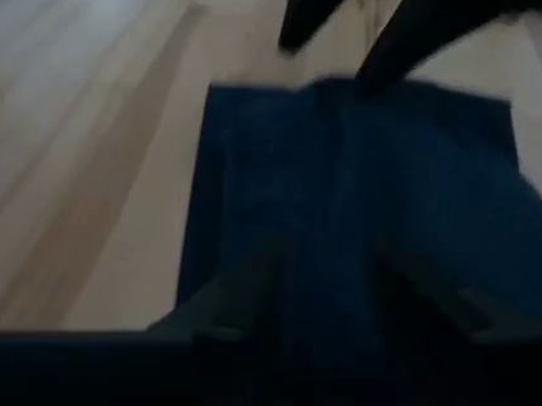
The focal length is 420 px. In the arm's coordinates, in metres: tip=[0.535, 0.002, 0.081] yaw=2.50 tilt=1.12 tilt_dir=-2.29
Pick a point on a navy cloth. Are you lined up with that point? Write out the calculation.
Navy cloth: at (332, 170)
Going straight down, the gripper lands at: (297, 350)
Error right in the image ≈ 0.018 m
Error up in the image ≈ 0.092 m
Image right, in the arm's axes = (cos(yaw), sin(yaw)) = (cos(2.50), sin(2.50)) = (-0.801, 0.598)
Image up, in the arm's axes = (-sin(yaw), cos(yaw)) = (-0.598, -0.801)
Move = error right * image right + error up * image up = 0.018 * (-0.801, 0.598) + 0.092 * (-0.598, -0.801) = (-0.069, -0.063) m
New position = tip + move = (0.535, 0.002) + (-0.069, -0.063) = (0.466, -0.061) m
Length of the move = sqrt((-0.069)^2 + (-0.063)^2) = 0.093 m
Lined up (within 0.02 m)? 0.093 >= 0.02, so no
